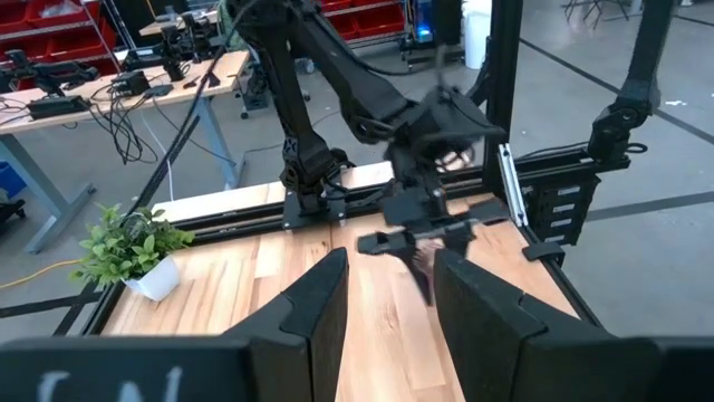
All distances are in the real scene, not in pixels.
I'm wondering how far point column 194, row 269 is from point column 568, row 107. 286 cm
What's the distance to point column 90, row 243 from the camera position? 53 cm
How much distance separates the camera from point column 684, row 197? 174 cm
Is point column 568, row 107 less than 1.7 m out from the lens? No
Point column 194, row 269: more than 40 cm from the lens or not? Yes
